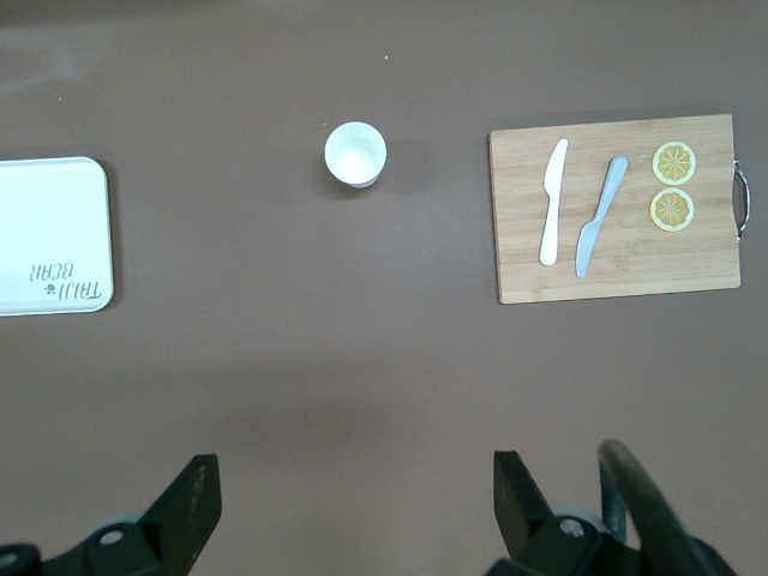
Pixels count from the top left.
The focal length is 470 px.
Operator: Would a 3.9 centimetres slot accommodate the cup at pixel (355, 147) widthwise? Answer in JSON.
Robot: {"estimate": false}
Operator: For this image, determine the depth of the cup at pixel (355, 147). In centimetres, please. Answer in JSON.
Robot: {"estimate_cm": 62.5}
